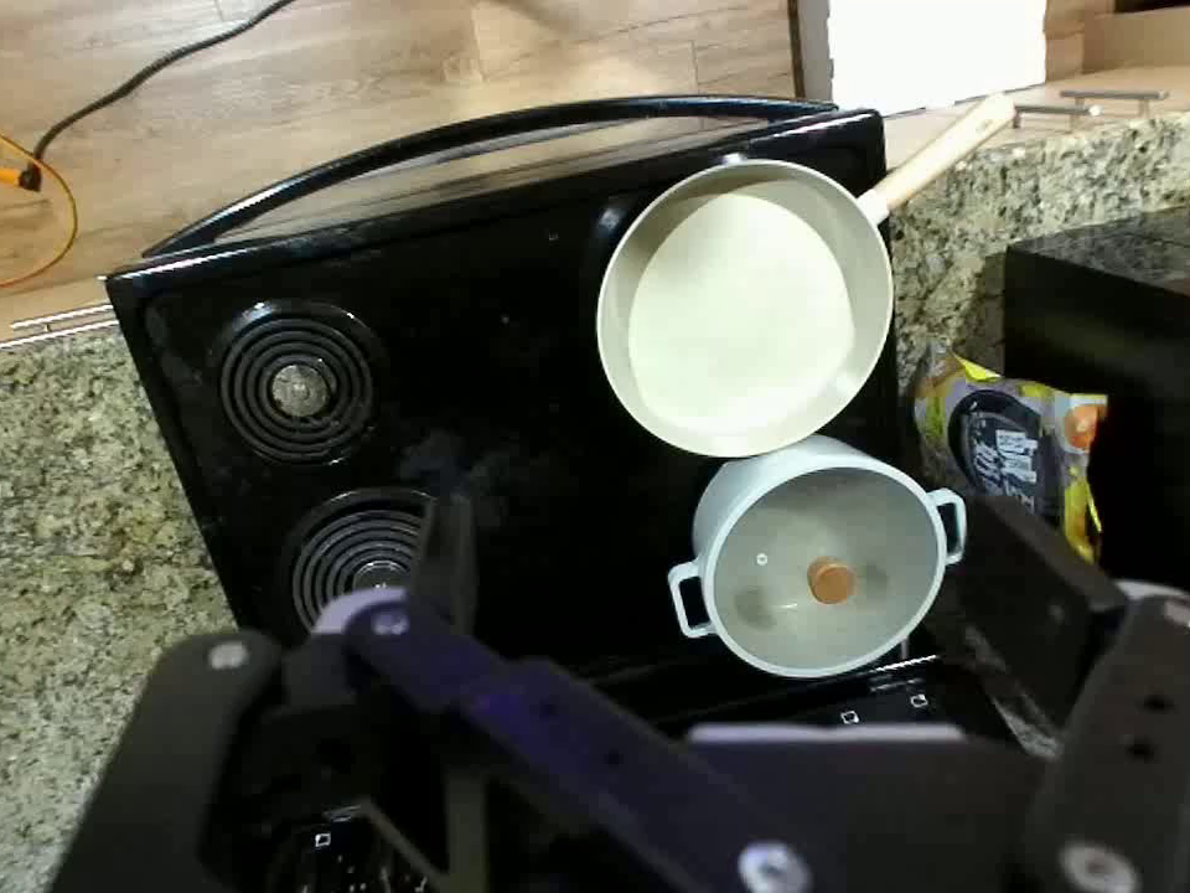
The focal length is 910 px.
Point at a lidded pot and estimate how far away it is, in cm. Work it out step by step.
Position in the image: (811, 558)
Endpoints: (698, 506), (923, 616)
Size in pixels = sqrt((923 - 698)^2 + (616 - 506)^2) = 250 px
Actual size ≈ 25.9 cm
Distance = focal length * actual size / size in pixels = 910 * 25.9 / 250 = 94.3 cm
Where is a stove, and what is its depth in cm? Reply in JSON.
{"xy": [500, 373], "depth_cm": 91.1}
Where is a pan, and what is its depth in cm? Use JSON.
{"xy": [743, 311], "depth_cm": 95.2}
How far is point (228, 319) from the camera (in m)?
0.861
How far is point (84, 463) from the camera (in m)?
0.938
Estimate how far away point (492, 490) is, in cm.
95.1
